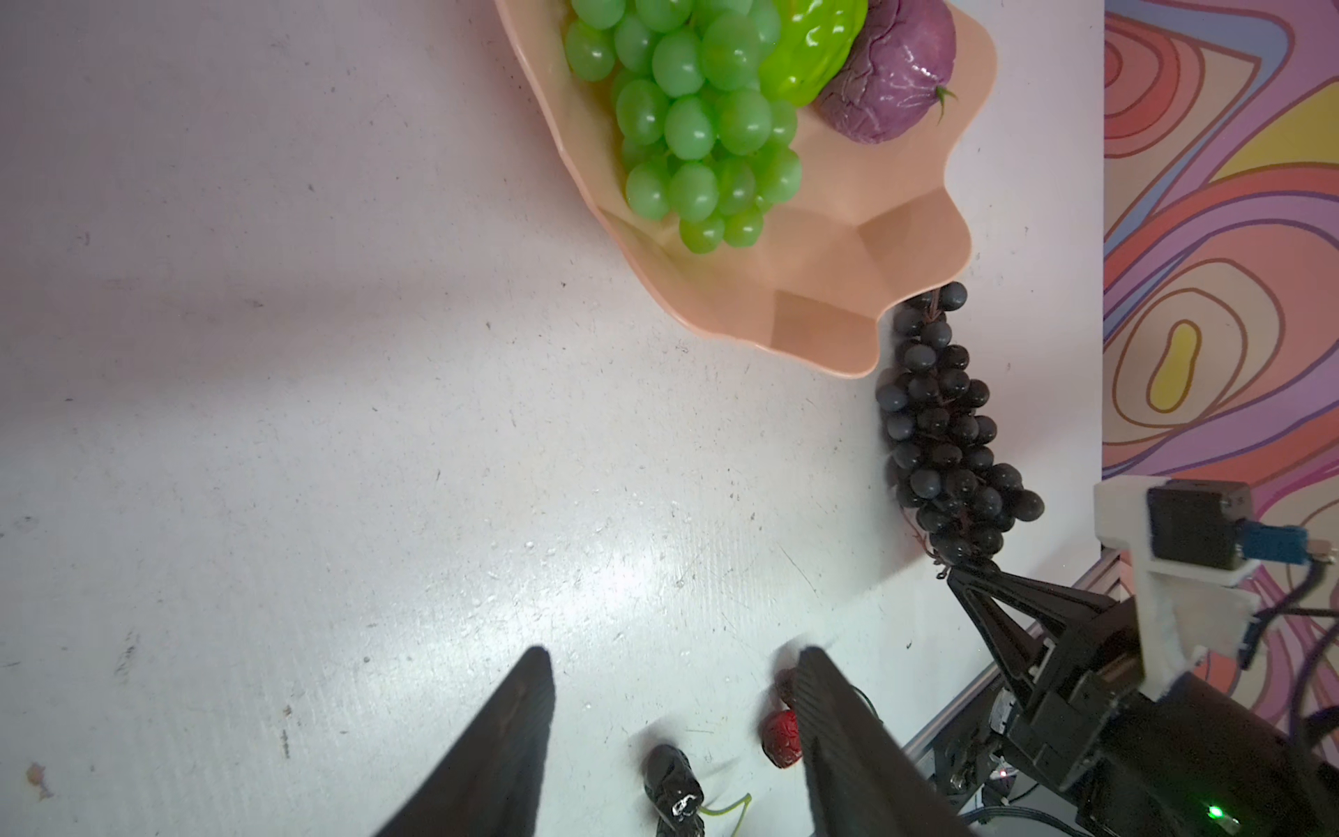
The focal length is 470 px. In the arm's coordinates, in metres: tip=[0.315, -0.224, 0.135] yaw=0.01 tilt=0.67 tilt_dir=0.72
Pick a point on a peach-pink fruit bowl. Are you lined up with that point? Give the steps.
Peach-pink fruit bowl: pixel (834, 268)
Going straight down, the gripper lands at: (515, 527)
Offset right in the image ≈ 0.155 m
Offset up in the image ≈ 0.113 m
Image right, in the arm's axes = (cos(yaw), sin(yaw)) = (cos(0.01), sin(0.01)) = (1.000, 0.010)
Image up, in the arm's axes = (-sin(yaw), cos(yaw)) = (-0.010, 1.000)
Move = offset right × image right + offset up × image up = 0.155 × (1.000, 0.010) + 0.113 × (-0.010, 1.000) = (0.154, 0.115) m
New position = tip + move = (0.315, -0.224) + (0.154, 0.115) = (0.469, -0.109) m
Length of the move = √(0.154² + 0.115²) = 0.192 m
Lined up (within 0.02 m)? 0.192 ≥ 0.02, so no
